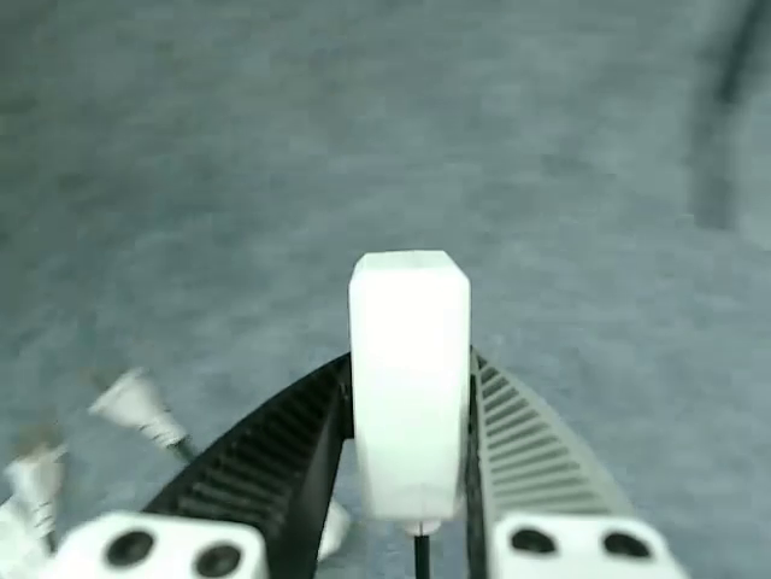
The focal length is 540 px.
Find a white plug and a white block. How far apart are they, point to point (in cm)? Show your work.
White plug: pixel (133, 404), depth ≈ 24.3 cm
White block: pixel (407, 296), depth ≈ 10.2 cm
Difference across the image ≈ 12.7 cm
Depth difference = 24.3 − 10.2 = 14.1 cm
Total distance = √(difference across the image² + depth difference²) = √(12.7² + 14.1²) = 19.0 cm
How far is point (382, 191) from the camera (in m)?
0.203
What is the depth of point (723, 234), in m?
0.189
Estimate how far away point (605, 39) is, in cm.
17.7
